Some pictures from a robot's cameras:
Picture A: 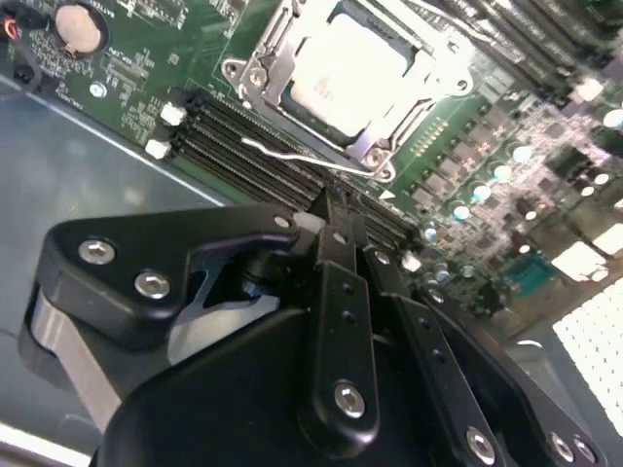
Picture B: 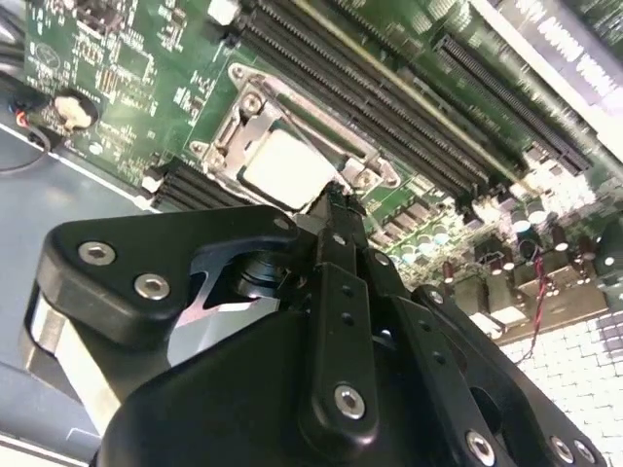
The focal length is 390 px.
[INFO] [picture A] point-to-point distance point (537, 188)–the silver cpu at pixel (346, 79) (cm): 12
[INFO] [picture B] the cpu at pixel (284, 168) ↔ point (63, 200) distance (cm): 14
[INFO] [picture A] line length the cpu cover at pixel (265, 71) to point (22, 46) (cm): 11
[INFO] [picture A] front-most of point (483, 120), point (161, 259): point (161, 259)
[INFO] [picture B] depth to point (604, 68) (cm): 8
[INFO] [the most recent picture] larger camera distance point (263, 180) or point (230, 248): point (263, 180)
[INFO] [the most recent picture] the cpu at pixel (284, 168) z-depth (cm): 21
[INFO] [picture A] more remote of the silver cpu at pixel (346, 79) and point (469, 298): point (469, 298)
